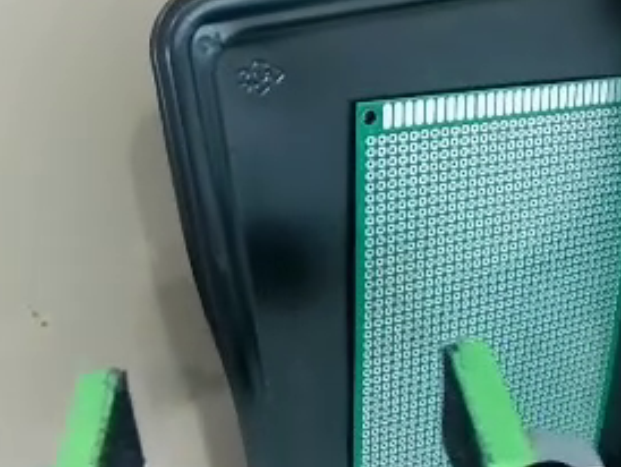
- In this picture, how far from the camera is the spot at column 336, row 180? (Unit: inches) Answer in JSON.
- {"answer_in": 6.4}
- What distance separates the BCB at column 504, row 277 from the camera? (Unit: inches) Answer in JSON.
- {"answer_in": 7.4}
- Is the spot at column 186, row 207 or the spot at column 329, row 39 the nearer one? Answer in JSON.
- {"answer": "spot at column 186, row 207"}
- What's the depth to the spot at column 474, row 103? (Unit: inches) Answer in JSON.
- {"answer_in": 6.7}
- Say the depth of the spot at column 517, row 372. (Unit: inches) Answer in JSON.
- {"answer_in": 7.9}
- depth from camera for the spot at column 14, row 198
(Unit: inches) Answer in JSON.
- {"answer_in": 5.6}
